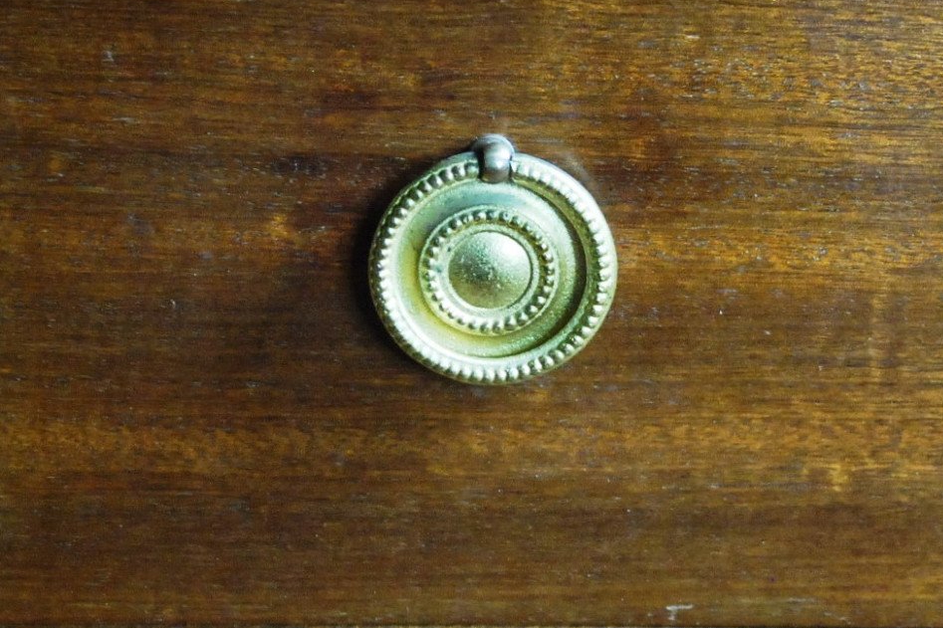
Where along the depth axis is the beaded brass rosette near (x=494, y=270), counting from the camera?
38.1 cm
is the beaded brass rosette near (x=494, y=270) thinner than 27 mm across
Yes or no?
no
